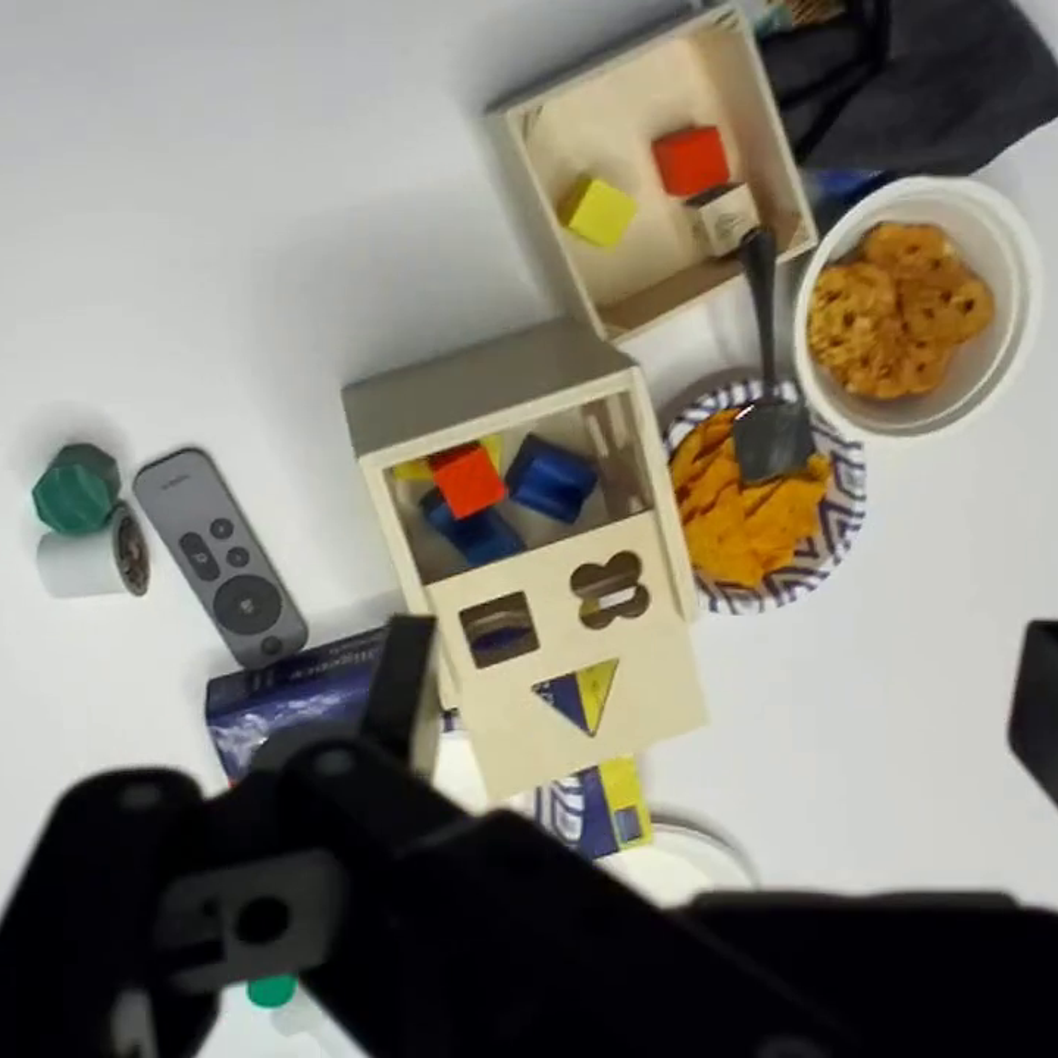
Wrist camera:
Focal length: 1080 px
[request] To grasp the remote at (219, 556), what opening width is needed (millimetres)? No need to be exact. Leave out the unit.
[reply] 47
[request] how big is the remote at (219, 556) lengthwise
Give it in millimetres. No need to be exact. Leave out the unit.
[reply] 139
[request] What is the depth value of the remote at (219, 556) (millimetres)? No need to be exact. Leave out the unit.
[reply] 629
